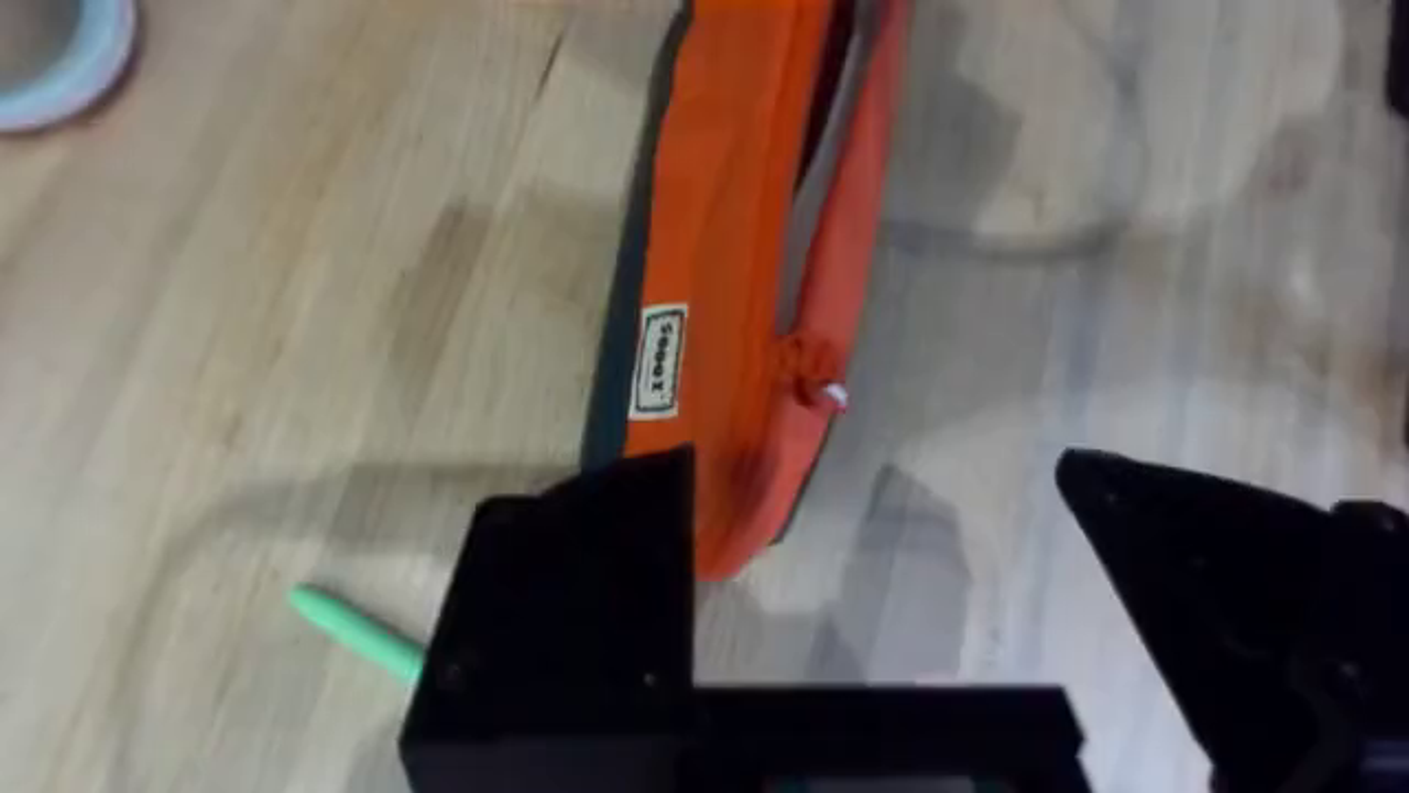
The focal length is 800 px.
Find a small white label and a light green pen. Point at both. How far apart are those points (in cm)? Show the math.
Small white label: pixel (663, 318), depth ≈ 25.5 cm
Light green pen: pixel (359, 631), depth ≈ 26.1 cm
Gap across the image ≈ 14.2 cm
Depth gap = 26.1 − 25.5 = 0.6 cm
Straight-line distance = √(gap across the image² + depth gap²) = √(14.2² + 0.6²) = 14.2 cm
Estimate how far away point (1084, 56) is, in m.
0.36
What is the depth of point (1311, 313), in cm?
36.4
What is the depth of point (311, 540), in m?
0.27
